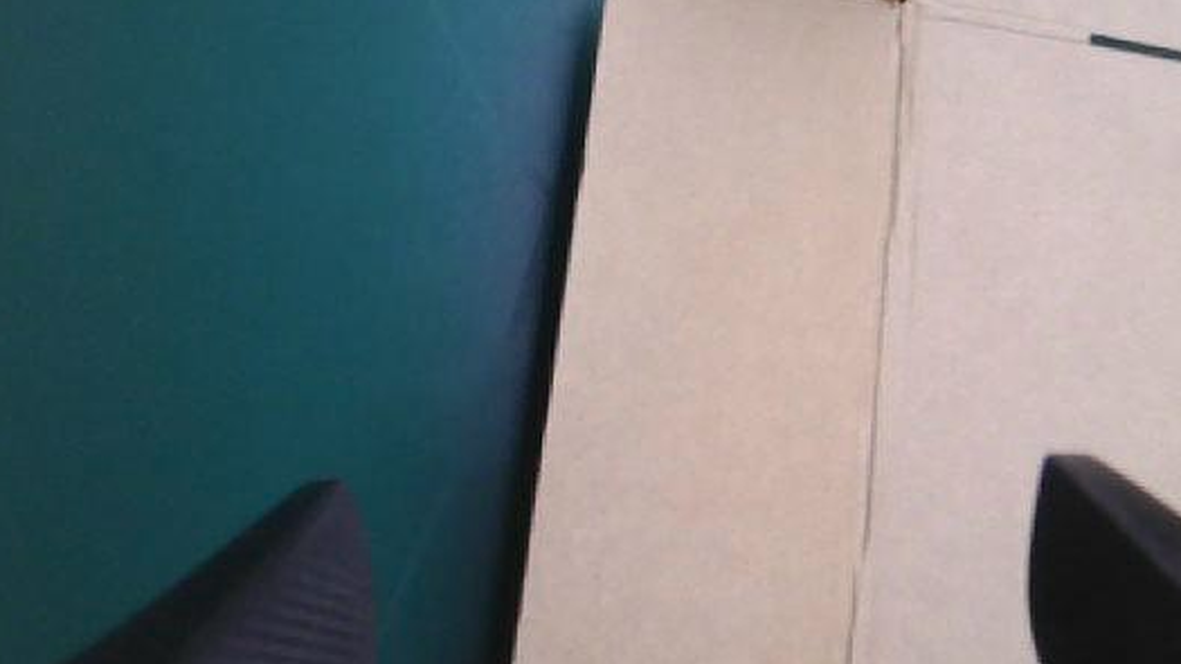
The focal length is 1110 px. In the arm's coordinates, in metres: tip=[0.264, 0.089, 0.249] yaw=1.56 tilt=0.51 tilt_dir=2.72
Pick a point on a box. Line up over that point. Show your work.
Box: at (1002, 145)
Where the gripper would land: (557, 455)
Gap right in the image ≈ 0.139 m
Gap up in the image ≈ 0.086 m
Image right, in the arm's axes = (cos(yaw), sin(yaw)) = (cos(1.56), sin(1.56)) = (0.011, 1.000)
Image up, in the arm's axes = (-sin(yaw), cos(yaw)) = (-1.000, 0.011)
Move = gap right · image right + gap up · image up = 0.139 · (0.011, 1.000) + 0.086 · (-1.000, 0.011) = (-0.084, 0.140) m
New position = tip + move = (0.264, 0.089) + (-0.084, 0.140) = (0.180, 0.229) m
Length of the move = √((-0.084)² + 0.140²) = 0.163 m
Lined up to begin with (within 0.02 m)? 0.163 ≥ 0.02, so no
